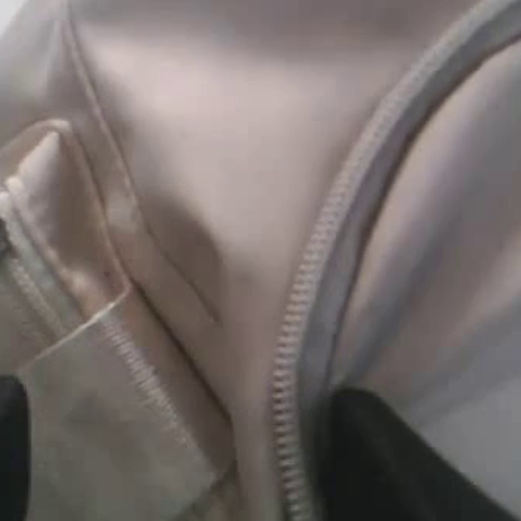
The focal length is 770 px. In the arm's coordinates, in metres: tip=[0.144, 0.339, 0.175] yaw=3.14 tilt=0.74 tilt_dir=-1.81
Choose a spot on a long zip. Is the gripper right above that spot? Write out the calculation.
Long zip: at (311, 289)
Going straight down, the gripper lands at: (177, 445)
Offset right in the image: about 0.016 m
Offset up in the image: about 0.021 m
Image right, in the arm's axes = (cos(yaw), sin(yaw)) = (cos(3.14), sin(3.14)) = (-1.000, 0.002)
Image up, in the arm's axes = (-sin(yaw), cos(yaw)) = (-0.002, -1.000)
Move = offset right * image right + offset up * image up = 0.016 * (-1.000, 0.002) + 0.021 * (-0.002, -1.000) = (-0.016, -0.021) m
Goal = tip + move = (0.144, 0.339) + (-0.016, -0.021) = (0.128, 0.318) m
Distance to move = sqrt((-0.016)^2 + (-0.021)^2) = 0.026 m
Lined up (within 0.02 m)? 0.026 >= 0.02, so no
